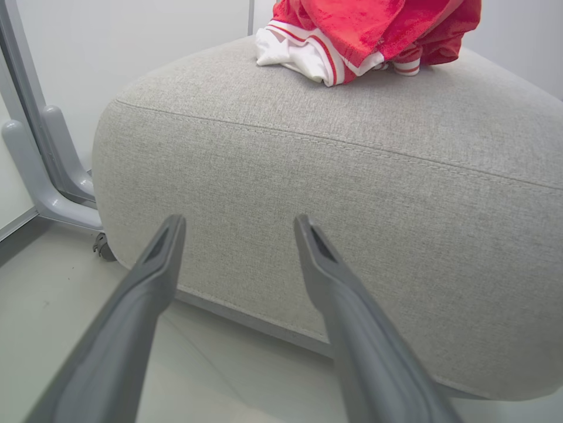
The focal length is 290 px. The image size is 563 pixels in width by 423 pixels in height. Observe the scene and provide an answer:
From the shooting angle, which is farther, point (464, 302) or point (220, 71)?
point (220, 71)

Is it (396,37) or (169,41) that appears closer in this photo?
(396,37)

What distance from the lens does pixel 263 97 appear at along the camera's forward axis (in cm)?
25.6

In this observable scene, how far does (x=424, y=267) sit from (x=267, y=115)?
17.9 cm

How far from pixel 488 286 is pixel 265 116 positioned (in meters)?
0.221

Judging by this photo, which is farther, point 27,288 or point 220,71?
point 27,288

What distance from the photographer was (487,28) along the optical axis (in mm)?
1062

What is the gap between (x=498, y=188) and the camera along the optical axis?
0.215 m

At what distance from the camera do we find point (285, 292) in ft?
0.975

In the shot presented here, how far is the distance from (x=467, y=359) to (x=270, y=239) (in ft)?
0.686

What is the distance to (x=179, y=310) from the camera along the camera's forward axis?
1.503 ft

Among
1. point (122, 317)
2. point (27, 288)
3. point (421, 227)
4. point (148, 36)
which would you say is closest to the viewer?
point (122, 317)

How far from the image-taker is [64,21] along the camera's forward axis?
1.478 ft

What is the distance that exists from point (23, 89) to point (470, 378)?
0.729m

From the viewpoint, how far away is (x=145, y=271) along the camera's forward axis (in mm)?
76

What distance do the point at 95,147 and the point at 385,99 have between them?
0.996ft

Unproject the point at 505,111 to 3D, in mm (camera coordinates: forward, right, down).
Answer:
(256, 192, -86)

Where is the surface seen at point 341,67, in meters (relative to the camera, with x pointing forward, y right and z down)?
(0.260, 0.055, -0.131)

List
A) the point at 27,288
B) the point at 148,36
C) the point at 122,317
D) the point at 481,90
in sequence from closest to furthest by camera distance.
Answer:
1. the point at 122,317
2. the point at 481,90
3. the point at 27,288
4. the point at 148,36

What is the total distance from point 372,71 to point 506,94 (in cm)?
12.8

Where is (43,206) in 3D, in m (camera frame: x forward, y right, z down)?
(0.492, -0.455, -0.009)

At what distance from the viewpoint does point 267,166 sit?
0.238 m

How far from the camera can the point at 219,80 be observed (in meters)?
0.278
